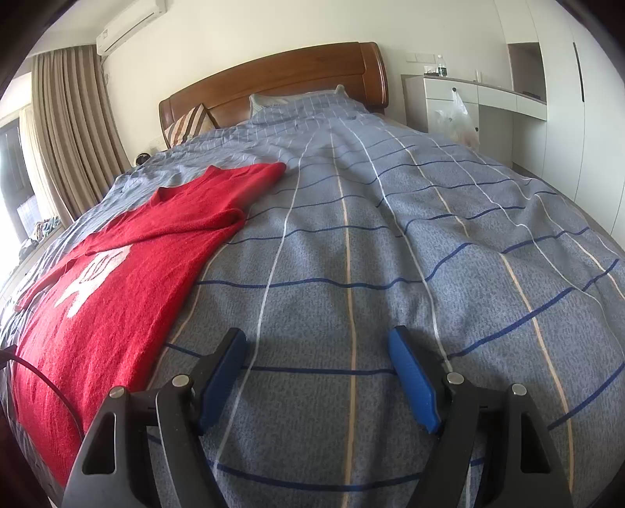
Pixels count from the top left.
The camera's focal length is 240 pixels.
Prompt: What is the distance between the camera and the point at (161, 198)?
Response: 37.0 cm

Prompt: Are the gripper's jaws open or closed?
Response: The gripper's jaws are open.

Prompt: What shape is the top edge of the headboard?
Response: Gently curved

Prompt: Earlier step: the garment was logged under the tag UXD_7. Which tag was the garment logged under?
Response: UXD_7

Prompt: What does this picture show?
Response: A gripper with two jaws is held over a bed with a checked cover and a red garment laid on it, in a bedroom with white cabinets and curtains.

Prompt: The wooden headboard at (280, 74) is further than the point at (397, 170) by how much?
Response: 103.7 cm

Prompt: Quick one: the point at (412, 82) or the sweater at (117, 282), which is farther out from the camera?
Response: The point at (412, 82)

